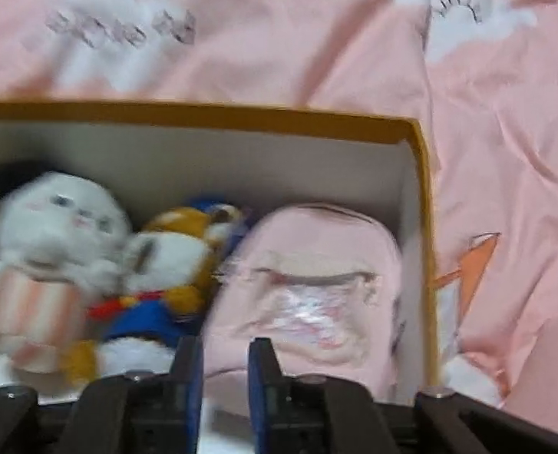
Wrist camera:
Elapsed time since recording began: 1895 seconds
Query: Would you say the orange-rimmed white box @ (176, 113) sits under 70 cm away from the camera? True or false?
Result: True.
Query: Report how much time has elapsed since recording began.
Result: 1895 seconds have elapsed since recording began.
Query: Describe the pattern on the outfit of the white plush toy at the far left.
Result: It has pale pinkish and white vertical stripes.
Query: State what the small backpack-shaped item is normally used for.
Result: Carrying or holding small belongings.
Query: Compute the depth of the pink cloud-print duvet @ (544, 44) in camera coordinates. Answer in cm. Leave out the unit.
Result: 47.2
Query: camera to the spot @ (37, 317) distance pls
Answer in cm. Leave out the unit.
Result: 27.7
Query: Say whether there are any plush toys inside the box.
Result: Yes, there are.
